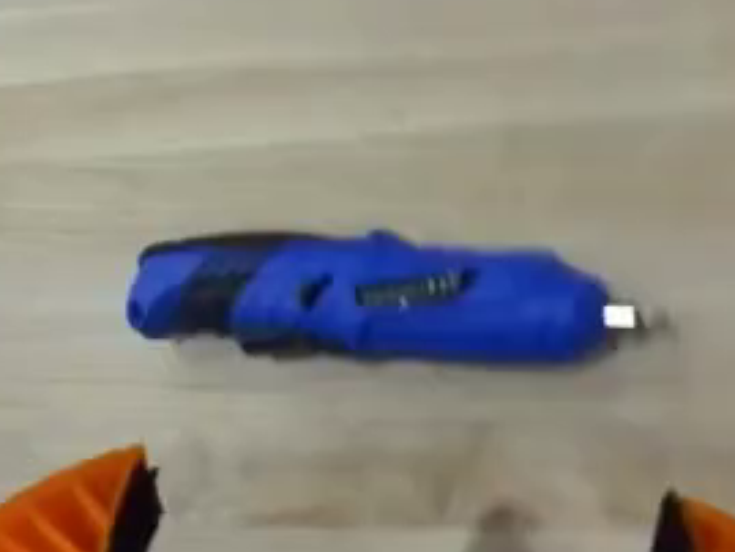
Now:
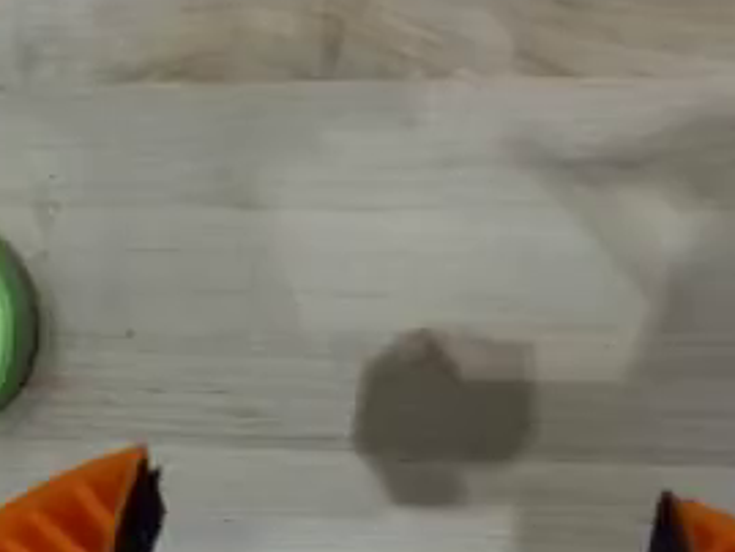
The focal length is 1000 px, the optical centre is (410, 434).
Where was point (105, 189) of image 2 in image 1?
out of view
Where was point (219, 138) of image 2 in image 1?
out of view
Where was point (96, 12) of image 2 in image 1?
[243, 470]
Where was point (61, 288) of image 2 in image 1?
out of view
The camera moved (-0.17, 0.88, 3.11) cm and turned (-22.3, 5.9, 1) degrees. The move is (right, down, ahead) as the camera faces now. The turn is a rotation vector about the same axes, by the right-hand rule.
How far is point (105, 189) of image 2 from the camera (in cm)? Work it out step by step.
Same point in image 1: out of view, so can't triangulate
Depth ≈ 38.2 cm
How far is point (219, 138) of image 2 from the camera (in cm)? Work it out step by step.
Same point in image 1: out of view, so can't triangulate
Depth ≈ 37.3 cm
